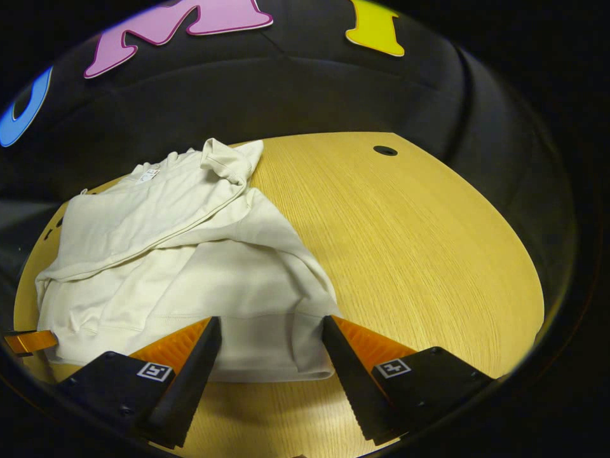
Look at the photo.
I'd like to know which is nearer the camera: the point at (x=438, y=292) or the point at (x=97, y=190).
the point at (x=438, y=292)
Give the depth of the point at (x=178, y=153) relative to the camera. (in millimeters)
about 388mm
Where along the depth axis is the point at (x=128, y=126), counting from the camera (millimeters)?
about 251mm
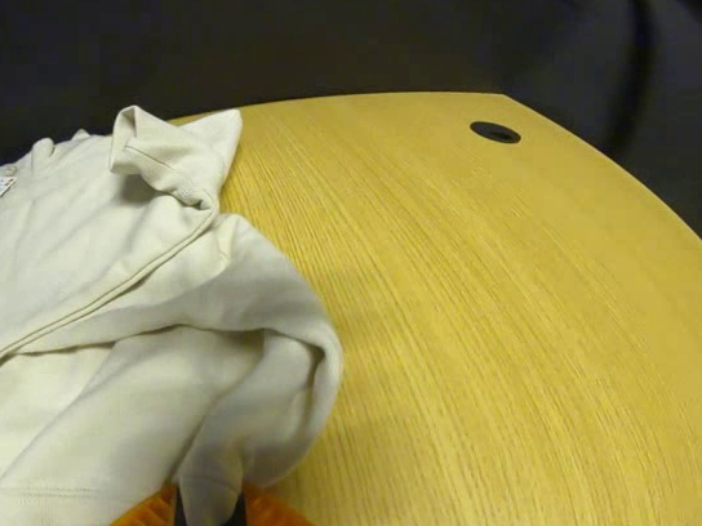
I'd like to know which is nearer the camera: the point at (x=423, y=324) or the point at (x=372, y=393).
the point at (x=372, y=393)
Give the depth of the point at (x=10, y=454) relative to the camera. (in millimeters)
about 114mm
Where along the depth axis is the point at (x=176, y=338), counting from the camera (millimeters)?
about 170mm
